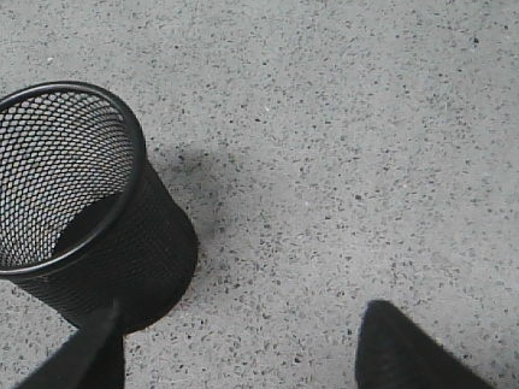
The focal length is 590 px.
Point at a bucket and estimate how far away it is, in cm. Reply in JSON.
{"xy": [53, 201], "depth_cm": 31.1}
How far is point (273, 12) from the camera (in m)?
0.386
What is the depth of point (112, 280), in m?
0.246
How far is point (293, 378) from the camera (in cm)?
27.0
